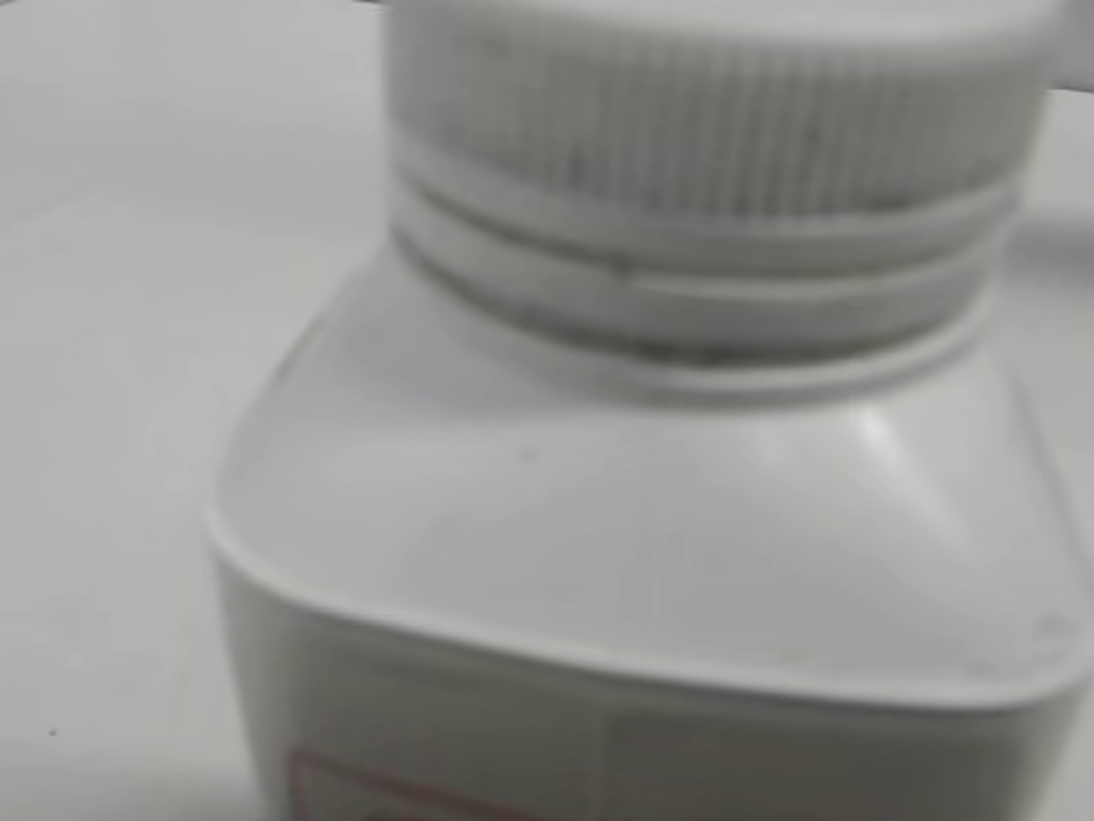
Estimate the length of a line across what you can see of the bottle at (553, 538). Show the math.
Actual size ~ 17.4 cm
Endpoints: (214, 538), (1077, 538)
Size in pixels = 1077 - 214 = 863 px
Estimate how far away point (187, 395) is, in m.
0.248
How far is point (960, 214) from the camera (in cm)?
37.5
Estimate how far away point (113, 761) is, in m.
0.164
